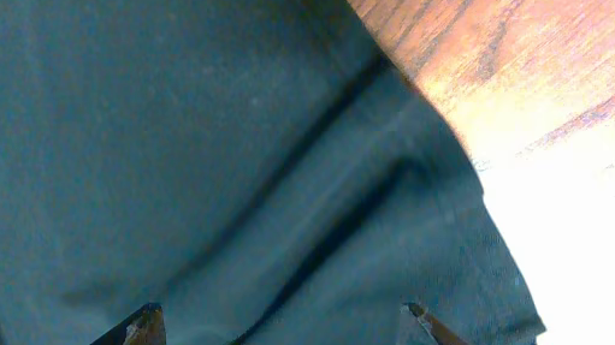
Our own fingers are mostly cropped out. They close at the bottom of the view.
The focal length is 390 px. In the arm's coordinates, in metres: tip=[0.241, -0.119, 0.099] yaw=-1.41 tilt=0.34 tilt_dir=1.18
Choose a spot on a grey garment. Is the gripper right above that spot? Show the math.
Grey garment: pixel (176, 149)
Spot straight below the gripper: (345, 209)
Offset right in the image ≈ -0.095 m
Offset up in the image ≈ 0.026 m
Image right, in the arm's axes = (cos(yaw), sin(yaw)) = (cos(-1.41), sin(-1.41)) = (0.160, -0.987)
Image up, in the arm's axes = (-sin(yaw), cos(yaw)) = (0.987, 0.160)
Move = offset right · image right + offset up · image up = -0.095 · (0.160, -0.987) + 0.026 · (0.987, 0.160) = (0.010, 0.098) m
Goal = tip + move = (0.241, -0.119) + (0.010, 0.098) = (0.251, -0.021) m
Length of the move = √(0.010² + 0.098²) = 0.099 m
Lined up (within 0.02 m)? 0.099 ≥ 0.02, so no
